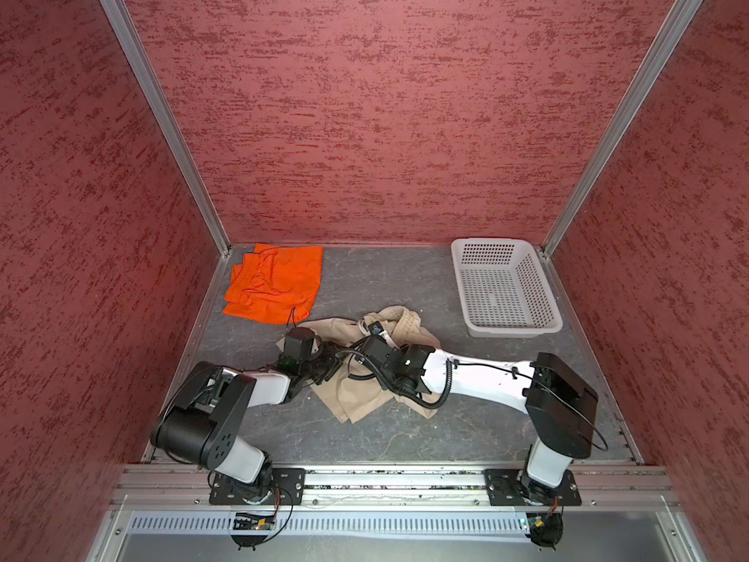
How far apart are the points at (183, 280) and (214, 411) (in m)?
0.676
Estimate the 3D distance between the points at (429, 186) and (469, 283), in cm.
34.5
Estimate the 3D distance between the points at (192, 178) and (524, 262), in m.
1.078
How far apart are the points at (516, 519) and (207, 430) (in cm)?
66.8
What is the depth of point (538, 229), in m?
1.218
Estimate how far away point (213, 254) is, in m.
1.225
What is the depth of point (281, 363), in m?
0.749
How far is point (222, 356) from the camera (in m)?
0.960
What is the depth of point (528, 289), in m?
1.069
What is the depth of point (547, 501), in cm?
64.9
